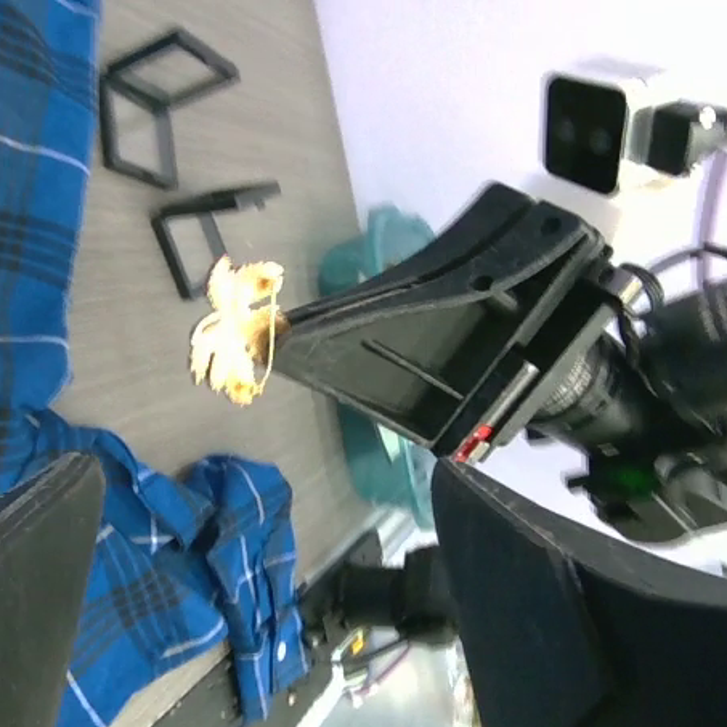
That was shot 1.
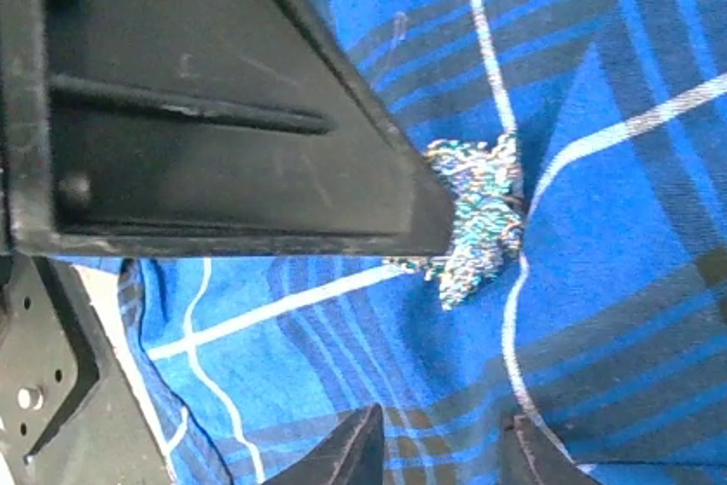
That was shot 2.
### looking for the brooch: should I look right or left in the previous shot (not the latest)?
left

